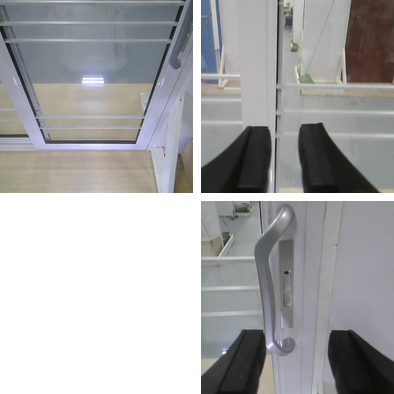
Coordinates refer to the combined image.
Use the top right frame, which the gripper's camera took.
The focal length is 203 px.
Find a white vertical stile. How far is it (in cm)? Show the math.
Pixel: (256, 58)
Endpoints: (241, 94), (275, 94)
Apparent size = 275 - 241 = 34 px
Physical size ≈ 7.9 cm
Distance = focal length * physical size / apparent size = 203 * 7.9 / 34 = 47.2 cm
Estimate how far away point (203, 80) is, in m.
0.506
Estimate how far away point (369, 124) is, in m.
0.510
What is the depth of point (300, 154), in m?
0.093
